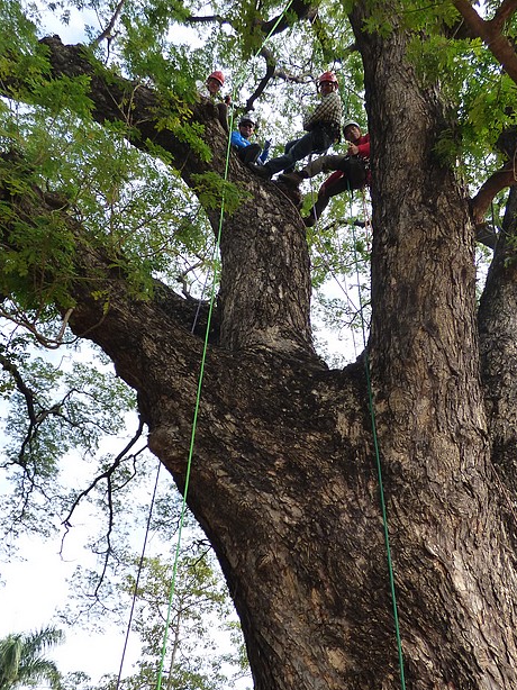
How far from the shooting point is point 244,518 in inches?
79.6

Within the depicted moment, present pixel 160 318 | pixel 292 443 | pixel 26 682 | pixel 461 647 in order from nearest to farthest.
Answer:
pixel 461 647
pixel 292 443
pixel 160 318
pixel 26 682

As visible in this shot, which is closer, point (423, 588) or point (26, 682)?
point (423, 588)

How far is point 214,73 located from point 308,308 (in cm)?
235

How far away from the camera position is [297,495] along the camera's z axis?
206cm

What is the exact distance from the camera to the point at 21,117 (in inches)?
96.1

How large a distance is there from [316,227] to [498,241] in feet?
8.92

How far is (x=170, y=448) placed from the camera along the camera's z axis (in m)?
2.24

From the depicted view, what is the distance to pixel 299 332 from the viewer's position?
2829 millimetres

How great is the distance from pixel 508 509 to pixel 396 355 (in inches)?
26.4

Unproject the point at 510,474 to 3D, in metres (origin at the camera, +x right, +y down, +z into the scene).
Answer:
(0.94, 0.49, 2.25)

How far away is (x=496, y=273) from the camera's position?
293 cm

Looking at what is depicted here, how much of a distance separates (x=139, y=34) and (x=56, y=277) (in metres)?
1.50

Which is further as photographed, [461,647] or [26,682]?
[26,682]

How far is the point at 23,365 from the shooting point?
4.41 meters

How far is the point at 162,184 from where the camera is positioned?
3.07 m

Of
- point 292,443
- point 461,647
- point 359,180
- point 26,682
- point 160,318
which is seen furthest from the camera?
point 26,682

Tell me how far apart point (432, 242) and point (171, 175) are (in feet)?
5.43

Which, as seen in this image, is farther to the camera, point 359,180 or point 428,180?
point 359,180

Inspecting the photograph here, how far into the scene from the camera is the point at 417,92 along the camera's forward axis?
3020mm

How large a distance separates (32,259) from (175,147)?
1533 mm

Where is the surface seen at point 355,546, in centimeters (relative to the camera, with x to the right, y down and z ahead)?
(31, 64, 189)

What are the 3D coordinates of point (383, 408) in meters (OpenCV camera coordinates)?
(0.46, 0.24, 2.22)
